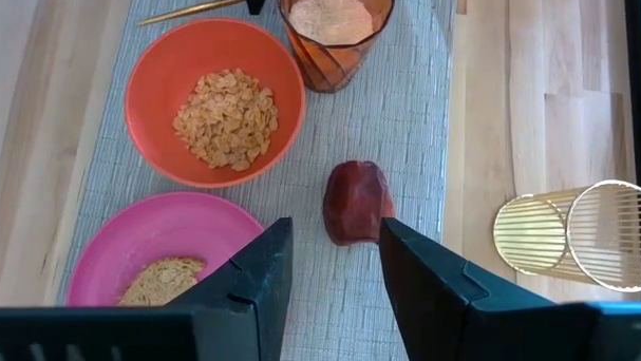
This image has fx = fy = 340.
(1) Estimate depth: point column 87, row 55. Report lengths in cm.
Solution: Approx. 36.2 centimetres.
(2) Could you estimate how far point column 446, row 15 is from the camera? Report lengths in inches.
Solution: Approx. 15.4 inches.
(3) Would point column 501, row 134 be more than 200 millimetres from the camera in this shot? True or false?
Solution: True.
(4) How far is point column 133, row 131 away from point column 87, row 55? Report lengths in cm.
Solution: Approx. 16.3 centimetres.
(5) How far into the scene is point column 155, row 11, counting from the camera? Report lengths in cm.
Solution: Approx. 37.4 centimetres.
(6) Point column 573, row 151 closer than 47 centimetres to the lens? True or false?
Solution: True.
